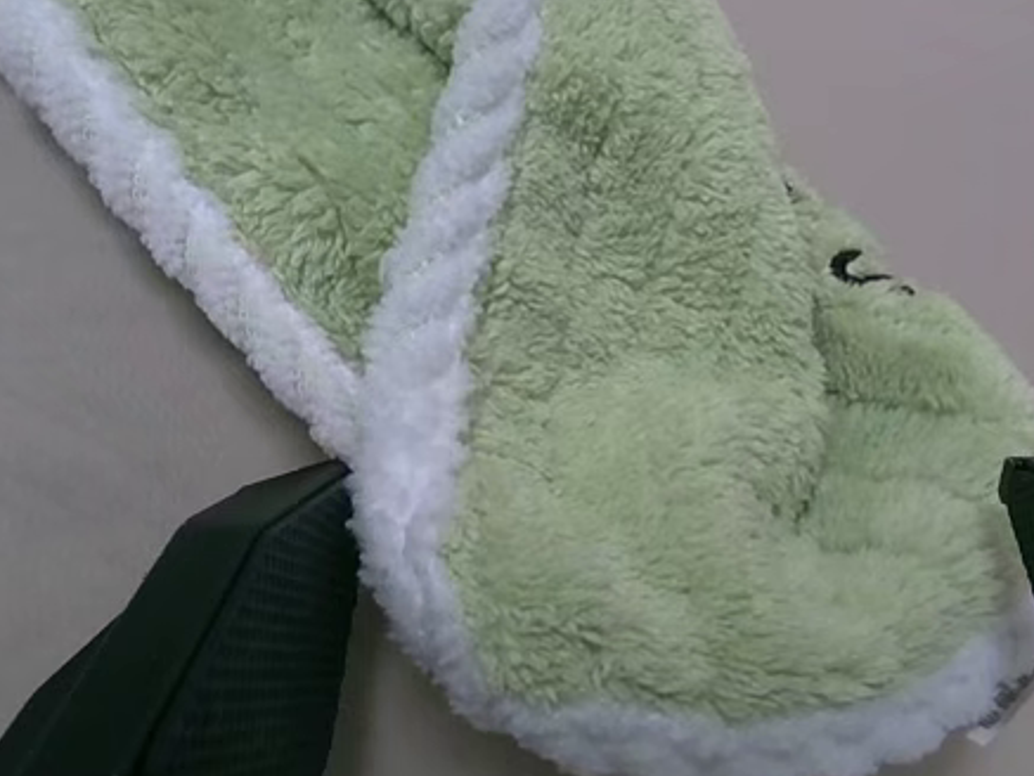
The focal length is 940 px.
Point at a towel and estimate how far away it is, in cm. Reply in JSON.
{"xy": [625, 389], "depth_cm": 10.3}
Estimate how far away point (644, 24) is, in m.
0.11
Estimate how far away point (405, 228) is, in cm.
10.4
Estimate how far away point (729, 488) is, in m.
0.10
